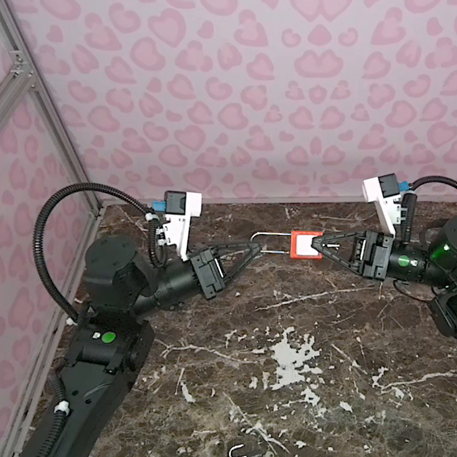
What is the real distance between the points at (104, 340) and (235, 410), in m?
0.418
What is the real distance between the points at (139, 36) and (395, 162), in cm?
65.7
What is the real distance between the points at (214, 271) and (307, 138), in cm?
59.9
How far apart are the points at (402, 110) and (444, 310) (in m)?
0.604
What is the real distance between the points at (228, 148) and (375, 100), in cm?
36.6
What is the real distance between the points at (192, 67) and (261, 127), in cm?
20.6
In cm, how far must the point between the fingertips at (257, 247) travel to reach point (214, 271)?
7.6
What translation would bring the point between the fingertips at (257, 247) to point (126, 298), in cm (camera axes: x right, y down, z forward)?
-14.8, 5.9, -10.8
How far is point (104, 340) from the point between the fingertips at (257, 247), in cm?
23.3
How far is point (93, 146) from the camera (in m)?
1.134
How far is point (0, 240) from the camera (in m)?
0.902
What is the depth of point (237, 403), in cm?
88.7
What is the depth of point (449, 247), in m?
0.573
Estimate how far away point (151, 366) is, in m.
0.941
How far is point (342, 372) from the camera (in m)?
0.930
